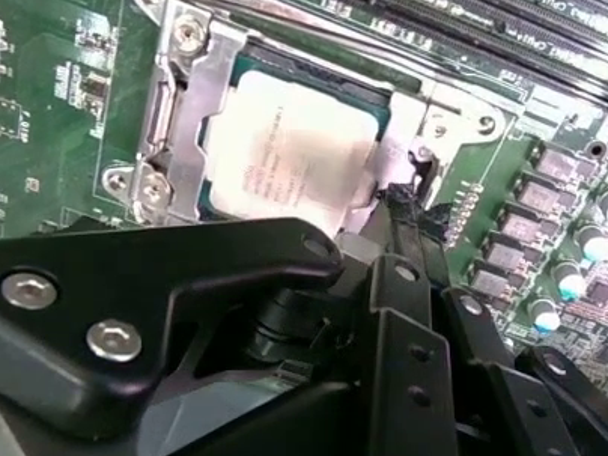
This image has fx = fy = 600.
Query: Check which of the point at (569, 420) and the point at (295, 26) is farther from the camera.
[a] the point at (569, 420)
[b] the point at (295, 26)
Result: [b]
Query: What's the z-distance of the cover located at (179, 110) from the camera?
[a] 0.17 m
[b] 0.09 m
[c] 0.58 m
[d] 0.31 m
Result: [a]
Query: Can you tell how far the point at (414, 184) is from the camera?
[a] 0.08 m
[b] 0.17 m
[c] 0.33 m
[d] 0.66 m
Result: [b]
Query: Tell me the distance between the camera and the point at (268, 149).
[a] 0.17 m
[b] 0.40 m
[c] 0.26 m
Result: [a]
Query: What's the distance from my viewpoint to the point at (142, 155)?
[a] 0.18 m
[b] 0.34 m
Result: [a]
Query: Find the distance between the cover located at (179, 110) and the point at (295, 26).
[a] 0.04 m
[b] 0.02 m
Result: [a]
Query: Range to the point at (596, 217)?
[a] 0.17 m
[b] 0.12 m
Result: [a]
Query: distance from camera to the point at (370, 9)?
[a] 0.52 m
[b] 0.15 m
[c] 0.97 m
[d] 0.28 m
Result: [b]
